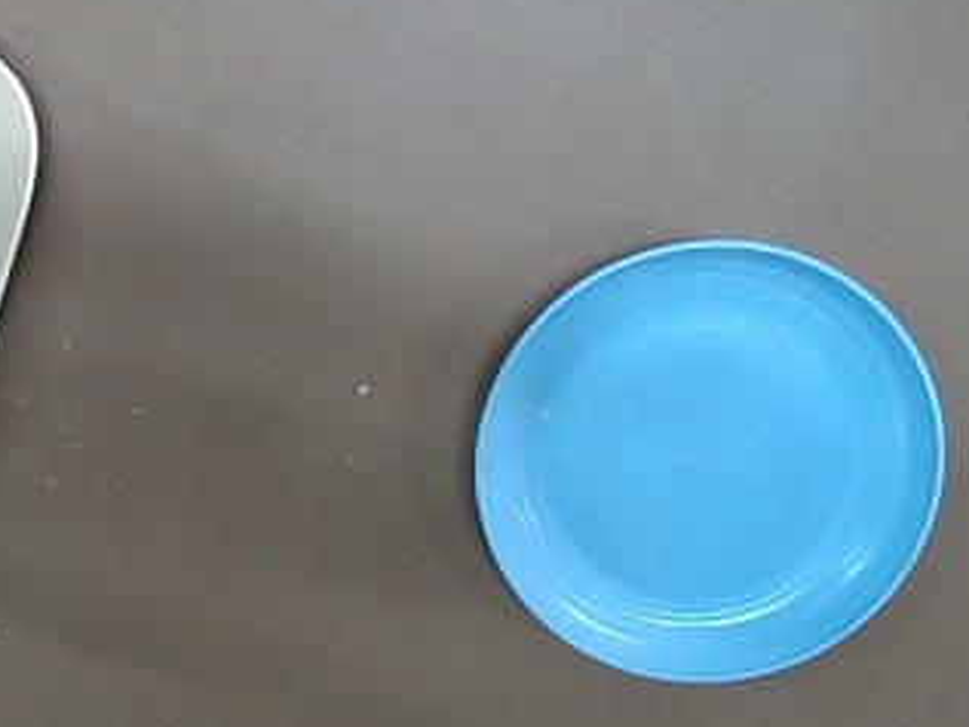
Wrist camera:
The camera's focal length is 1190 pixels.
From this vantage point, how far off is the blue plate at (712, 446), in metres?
0.528 metres
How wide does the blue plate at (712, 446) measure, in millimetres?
199 millimetres
